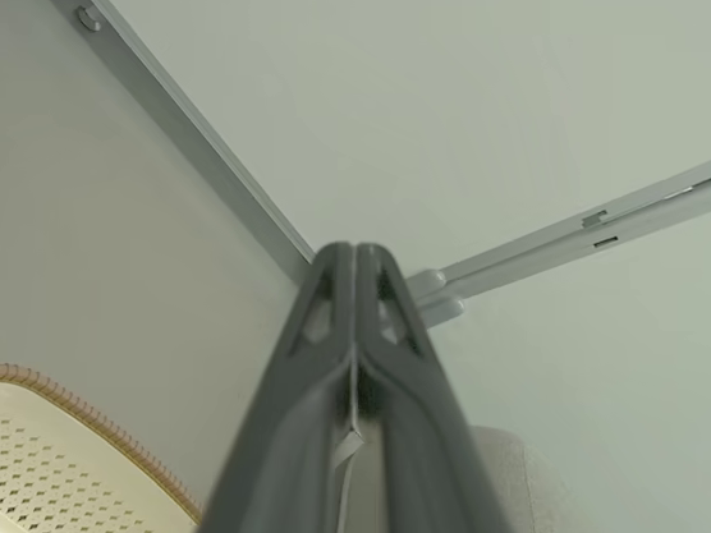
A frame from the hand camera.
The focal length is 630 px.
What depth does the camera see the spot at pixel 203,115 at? 84 centimetres.
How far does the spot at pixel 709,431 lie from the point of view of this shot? 119 centimetres.
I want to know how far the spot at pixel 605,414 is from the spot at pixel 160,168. 90 centimetres.
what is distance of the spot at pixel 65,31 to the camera 78 centimetres.
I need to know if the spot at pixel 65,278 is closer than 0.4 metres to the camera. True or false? False.
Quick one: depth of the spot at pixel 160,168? 85 centimetres.
